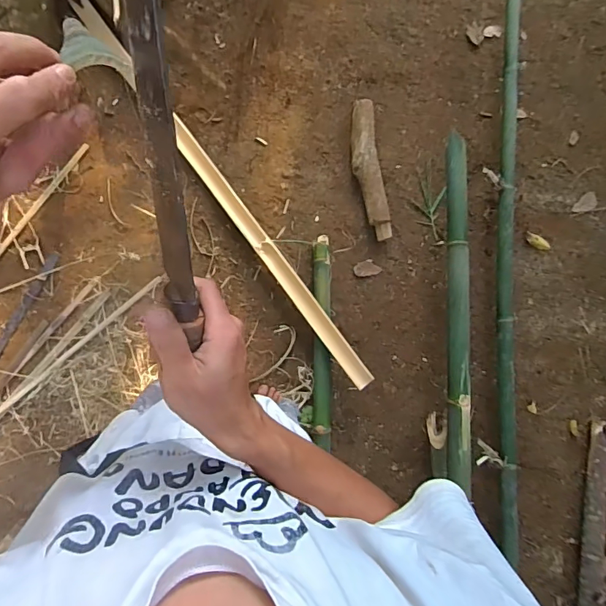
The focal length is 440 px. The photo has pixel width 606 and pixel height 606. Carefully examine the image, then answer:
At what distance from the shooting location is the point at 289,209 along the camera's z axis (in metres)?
1.553

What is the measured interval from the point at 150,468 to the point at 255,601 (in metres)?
0.212

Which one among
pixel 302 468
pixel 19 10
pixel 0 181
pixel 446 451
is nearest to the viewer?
pixel 0 181

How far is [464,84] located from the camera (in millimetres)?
1670

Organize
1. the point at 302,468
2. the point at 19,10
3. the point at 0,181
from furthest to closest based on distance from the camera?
the point at 19,10 > the point at 302,468 > the point at 0,181

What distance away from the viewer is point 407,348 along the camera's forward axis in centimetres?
154.5

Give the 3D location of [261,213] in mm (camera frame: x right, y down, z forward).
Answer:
(-145, -313, 1545)

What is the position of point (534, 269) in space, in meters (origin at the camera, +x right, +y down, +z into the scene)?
(0.848, -0.124, 1.629)

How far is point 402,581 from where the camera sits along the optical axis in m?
0.279

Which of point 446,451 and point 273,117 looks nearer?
point 446,451

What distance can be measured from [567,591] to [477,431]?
1.988ft

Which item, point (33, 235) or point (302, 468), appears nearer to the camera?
point (302, 468)

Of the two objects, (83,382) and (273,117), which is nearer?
(83,382)

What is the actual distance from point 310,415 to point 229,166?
2.954 feet

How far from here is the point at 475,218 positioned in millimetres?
1643

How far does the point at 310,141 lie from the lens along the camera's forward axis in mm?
1565

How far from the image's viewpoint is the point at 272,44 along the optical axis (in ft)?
5.407

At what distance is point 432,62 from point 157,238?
3.972 ft

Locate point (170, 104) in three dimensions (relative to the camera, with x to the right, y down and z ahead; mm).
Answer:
(-482, -723, 1606)

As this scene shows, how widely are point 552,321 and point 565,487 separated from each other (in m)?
0.583

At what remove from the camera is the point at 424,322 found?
1.542m

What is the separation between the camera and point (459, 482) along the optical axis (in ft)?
4.222

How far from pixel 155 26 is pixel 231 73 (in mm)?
299
